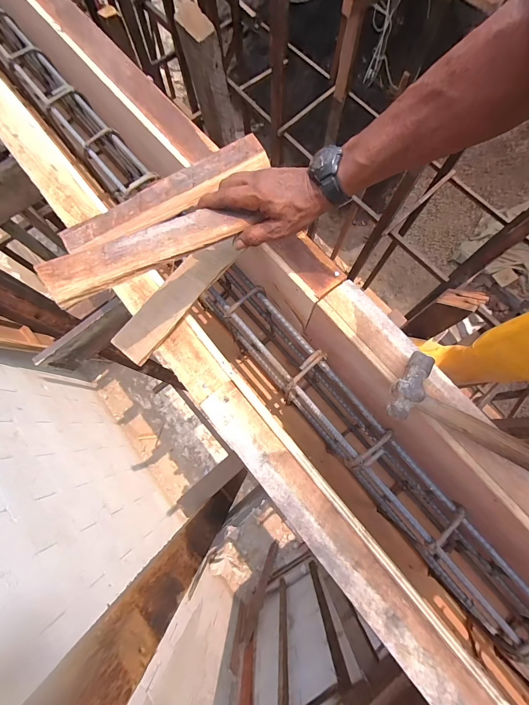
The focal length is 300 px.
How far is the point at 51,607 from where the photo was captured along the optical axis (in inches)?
53.59

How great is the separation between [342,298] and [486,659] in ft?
2.45

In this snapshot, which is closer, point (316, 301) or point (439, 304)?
point (316, 301)

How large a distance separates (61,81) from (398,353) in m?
0.87

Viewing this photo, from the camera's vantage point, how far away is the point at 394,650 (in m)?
0.35

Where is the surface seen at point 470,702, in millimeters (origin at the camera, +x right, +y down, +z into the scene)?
(227, 383, 337)

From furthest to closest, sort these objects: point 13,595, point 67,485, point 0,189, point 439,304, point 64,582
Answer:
point 67,485 → point 64,582 → point 13,595 → point 0,189 → point 439,304

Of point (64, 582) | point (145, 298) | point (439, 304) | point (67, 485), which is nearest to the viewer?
point (145, 298)

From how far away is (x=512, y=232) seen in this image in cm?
136.8

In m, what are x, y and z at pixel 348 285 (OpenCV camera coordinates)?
(0.129, -0.104, 0.460)

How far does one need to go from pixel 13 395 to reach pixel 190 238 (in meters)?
2.47

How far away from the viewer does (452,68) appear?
242 mm

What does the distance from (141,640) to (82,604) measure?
1.69 meters

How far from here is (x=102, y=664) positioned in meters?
0.26

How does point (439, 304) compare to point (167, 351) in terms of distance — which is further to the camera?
point (439, 304)

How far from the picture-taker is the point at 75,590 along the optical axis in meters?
1.54

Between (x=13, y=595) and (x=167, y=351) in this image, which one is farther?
(x=13, y=595)

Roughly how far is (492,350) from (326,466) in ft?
1.30

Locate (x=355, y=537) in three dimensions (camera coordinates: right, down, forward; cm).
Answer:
(11.4, 22.9, 37.9)

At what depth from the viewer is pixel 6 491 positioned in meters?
1.59

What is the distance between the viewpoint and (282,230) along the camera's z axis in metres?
0.37

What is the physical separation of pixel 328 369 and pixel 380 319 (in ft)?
0.36

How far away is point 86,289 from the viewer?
299 millimetres
